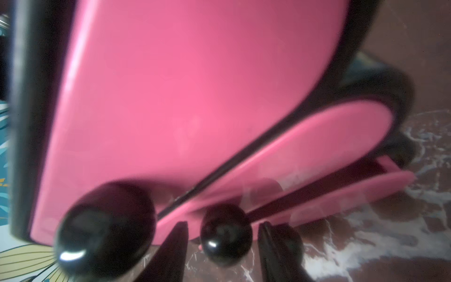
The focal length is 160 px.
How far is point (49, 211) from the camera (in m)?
0.076
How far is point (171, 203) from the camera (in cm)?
8.6
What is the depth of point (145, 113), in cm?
4.5
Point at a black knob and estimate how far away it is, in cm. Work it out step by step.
Position in the image: (225, 236)
Endpoints: (200, 236), (252, 233)
Apparent size = √((252 - 200)² + (236 - 233)²) = 52 px
Real size ≈ 2.9 cm
Distance from the camera = focal length × real size / apparent size = 160 × 2.9 / 52 = 8.9 cm
